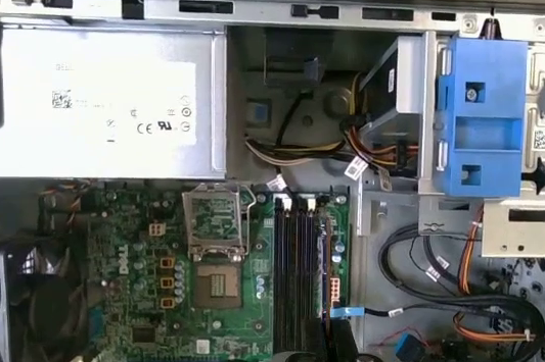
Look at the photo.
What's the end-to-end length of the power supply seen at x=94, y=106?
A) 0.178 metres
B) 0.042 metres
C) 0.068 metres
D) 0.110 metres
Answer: D
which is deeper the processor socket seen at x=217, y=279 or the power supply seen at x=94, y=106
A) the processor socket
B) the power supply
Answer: A
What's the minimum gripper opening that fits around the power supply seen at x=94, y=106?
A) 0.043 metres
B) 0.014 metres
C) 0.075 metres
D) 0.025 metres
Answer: C
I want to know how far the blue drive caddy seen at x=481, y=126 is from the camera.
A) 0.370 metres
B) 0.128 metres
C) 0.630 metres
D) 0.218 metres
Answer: D
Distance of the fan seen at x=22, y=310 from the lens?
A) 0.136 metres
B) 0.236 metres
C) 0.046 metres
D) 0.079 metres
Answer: B
